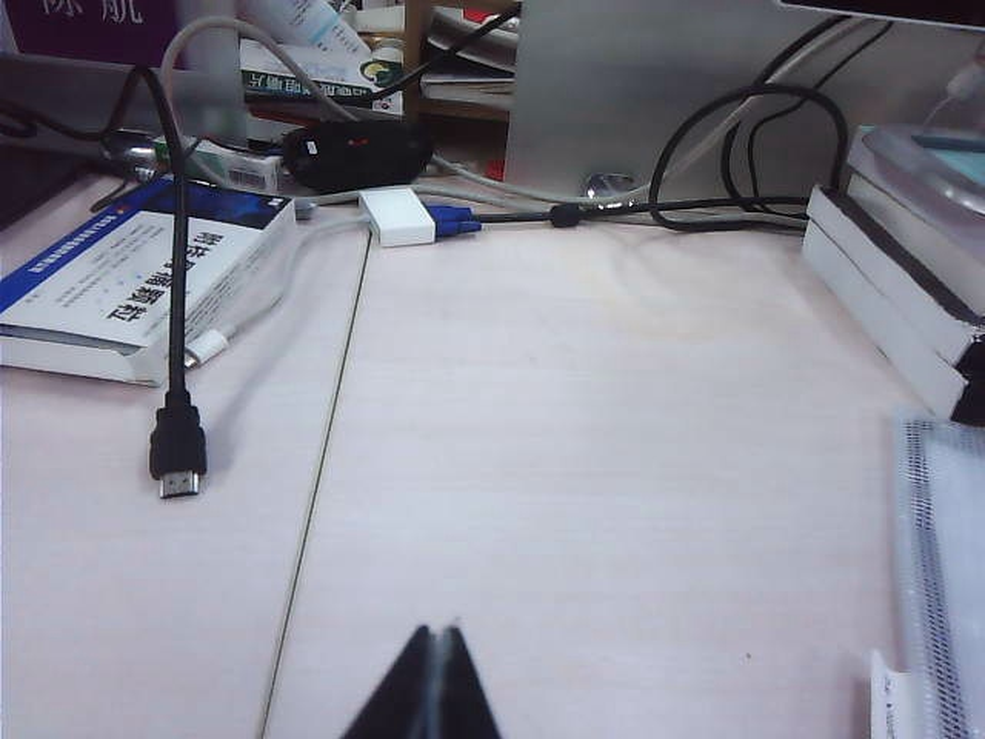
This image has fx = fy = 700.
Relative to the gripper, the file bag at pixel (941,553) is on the right.
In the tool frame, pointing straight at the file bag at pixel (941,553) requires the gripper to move down.
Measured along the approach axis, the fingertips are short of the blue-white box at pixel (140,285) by 26.4 centimetres.
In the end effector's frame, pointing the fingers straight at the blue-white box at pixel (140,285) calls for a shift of 17.7 centimetres left and 5.4 centimetres down.
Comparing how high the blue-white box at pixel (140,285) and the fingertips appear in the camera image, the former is higher.
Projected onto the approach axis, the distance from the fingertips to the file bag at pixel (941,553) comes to 16.0 centimetres.
